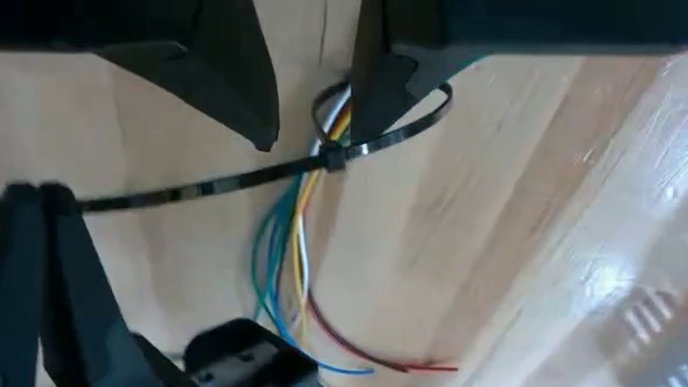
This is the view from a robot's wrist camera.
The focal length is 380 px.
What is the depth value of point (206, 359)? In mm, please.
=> The camera is 171 millimetres from point (206, 359).
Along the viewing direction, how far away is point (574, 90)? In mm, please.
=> Around 148 millimetres.
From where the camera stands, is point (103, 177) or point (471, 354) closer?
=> That's point (103, 177).
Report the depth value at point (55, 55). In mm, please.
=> It's 149 millimetres away.
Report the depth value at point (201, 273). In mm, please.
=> Approximately 223 millimetres.
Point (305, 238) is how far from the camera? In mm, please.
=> Estimated at 203 millimetres.
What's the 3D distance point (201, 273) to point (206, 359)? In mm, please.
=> 64 millimetres or so.
